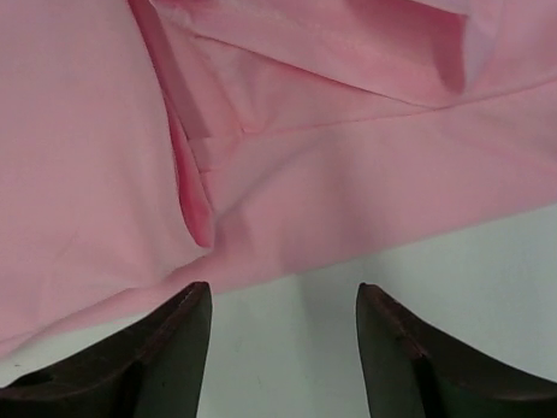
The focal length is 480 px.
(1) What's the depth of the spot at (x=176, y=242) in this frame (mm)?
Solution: It's roughly 187 mm from the lens.
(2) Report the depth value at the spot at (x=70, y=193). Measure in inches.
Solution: Roughly 8 in from the viewpoint.
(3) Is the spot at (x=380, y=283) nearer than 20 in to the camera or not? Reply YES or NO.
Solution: YES
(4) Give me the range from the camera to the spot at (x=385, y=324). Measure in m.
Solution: Somewhere near 0.10 m.
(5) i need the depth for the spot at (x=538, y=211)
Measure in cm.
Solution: 22 cm.
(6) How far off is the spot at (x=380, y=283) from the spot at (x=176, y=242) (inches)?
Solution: Around 4 in.
